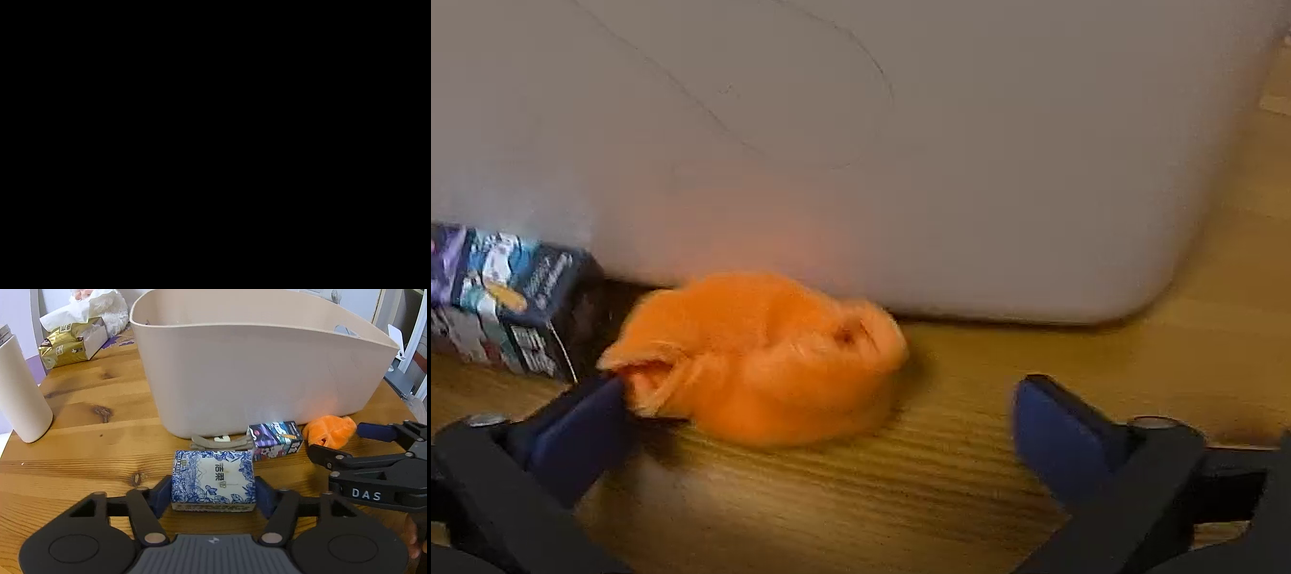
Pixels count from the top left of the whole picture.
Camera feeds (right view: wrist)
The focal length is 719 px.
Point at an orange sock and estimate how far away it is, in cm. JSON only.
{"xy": [763, 356], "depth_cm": 14.3}
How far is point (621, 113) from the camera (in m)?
0.133
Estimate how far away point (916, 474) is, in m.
0.148
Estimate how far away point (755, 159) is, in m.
0.137
